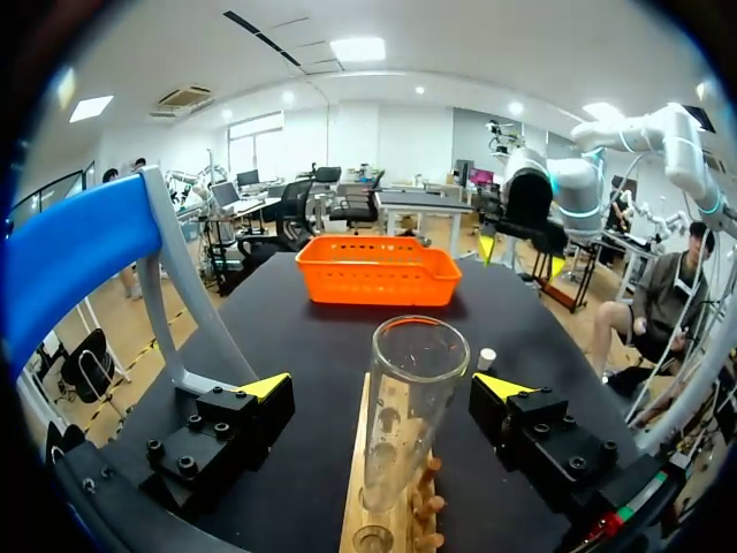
Give me the depth of the spot at column 413, row 180. Reply in plain English.
Answer: Roughly 346 cm.
Given the spot at column 311, row 459 and the spot at column 350, row 152, return the one farther from the camera. Reply in plain English.
Answer: It would be the spot at column 350, row 152.
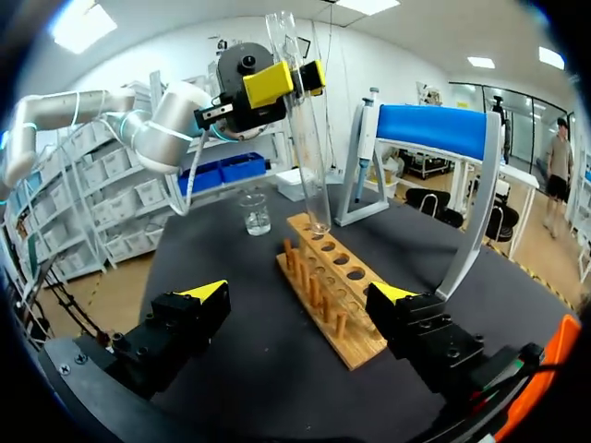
Give me the depth of the spot at column 266, row 157. Reply in plain English.
Answer: Roughly 233 cm.
Given the spot at column 395, row 127 and the spot at column 324, row 55, return the one farther from the camera. Reply in plain English.
Answer: It would be the spot at column 324, row 55.
